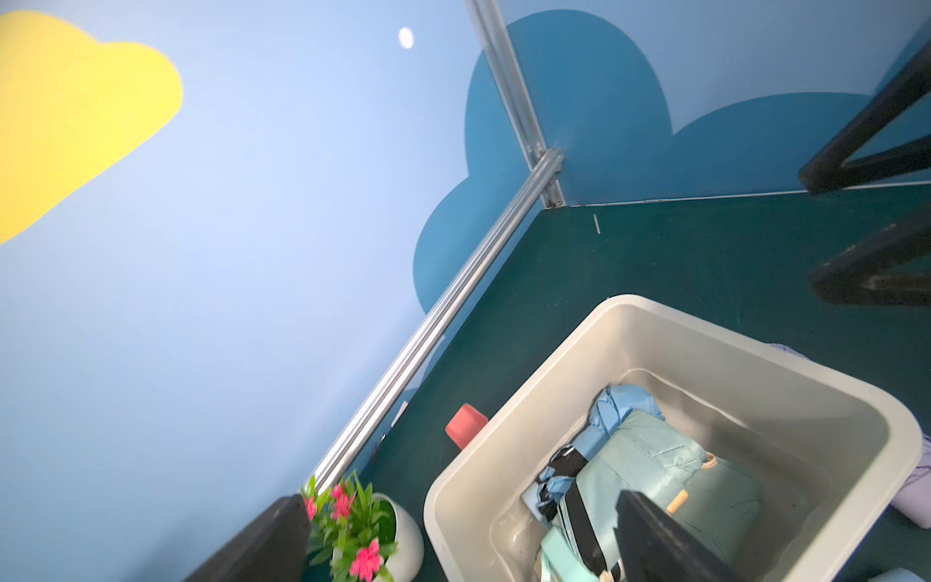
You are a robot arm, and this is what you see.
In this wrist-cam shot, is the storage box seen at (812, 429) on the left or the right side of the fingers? right
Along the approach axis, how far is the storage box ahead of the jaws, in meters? 0.12
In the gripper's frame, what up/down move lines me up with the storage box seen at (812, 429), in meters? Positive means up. -0.10
